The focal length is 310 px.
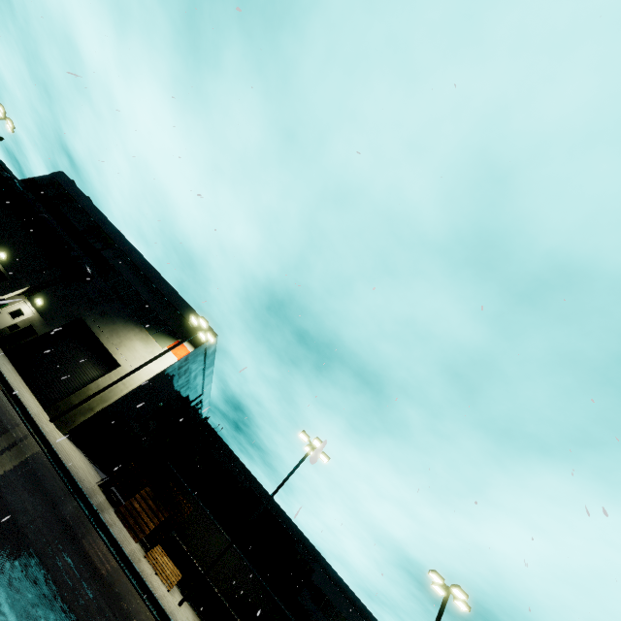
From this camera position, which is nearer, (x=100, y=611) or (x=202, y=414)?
(x=100, y=611)

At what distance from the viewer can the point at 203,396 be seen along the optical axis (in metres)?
32.6

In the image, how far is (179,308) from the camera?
81.4ft

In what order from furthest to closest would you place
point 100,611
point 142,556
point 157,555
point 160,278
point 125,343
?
point 160,278 → point 125,343 → point 157,555 → point 142,556 → point 100,611

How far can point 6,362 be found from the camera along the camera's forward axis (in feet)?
55.7

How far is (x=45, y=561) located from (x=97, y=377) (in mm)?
17218

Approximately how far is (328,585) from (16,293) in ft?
137

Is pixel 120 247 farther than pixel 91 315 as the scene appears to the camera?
Yes

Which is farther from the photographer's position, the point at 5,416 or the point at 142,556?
the point at 142,556

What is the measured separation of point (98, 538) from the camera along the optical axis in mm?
10828

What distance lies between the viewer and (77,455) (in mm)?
17438

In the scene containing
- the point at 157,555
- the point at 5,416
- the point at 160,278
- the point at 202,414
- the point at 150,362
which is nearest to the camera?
the point at 5,416

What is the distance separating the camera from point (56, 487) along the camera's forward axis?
10.3 meters

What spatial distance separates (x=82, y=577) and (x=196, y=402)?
26354 mm

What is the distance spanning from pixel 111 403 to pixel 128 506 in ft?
20.9

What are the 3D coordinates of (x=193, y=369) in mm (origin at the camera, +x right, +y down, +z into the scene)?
(-9885, 4963, 26250)

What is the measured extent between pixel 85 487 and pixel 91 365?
10161 mm

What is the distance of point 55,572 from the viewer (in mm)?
6035

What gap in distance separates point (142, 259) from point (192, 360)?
9815 mm

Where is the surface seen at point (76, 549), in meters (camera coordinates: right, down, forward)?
(-6.02, 6.14, 7.97)

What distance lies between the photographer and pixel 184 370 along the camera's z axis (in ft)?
82.2

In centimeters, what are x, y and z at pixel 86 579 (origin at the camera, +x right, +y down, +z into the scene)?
(-522, 628, 725)

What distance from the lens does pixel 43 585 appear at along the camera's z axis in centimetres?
529
